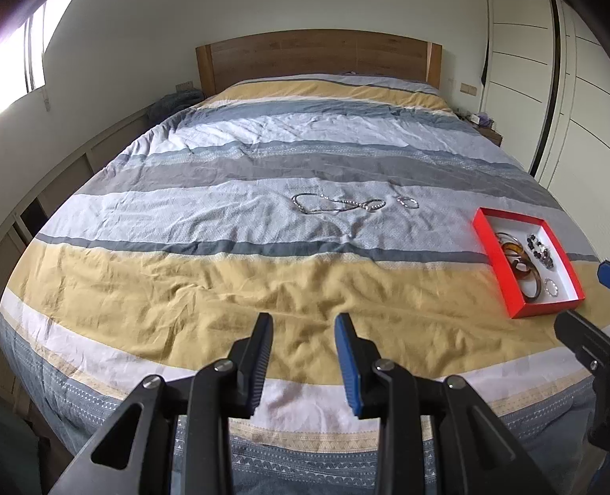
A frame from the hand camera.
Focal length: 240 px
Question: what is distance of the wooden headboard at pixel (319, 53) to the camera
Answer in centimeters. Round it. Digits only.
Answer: 134

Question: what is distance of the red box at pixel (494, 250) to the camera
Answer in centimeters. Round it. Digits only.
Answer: 30

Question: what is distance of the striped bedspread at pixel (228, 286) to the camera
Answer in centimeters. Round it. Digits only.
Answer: 30

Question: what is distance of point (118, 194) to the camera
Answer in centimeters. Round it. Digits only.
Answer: 50

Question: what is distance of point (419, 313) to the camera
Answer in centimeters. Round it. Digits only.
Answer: 26

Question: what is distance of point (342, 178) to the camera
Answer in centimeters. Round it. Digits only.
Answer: 47

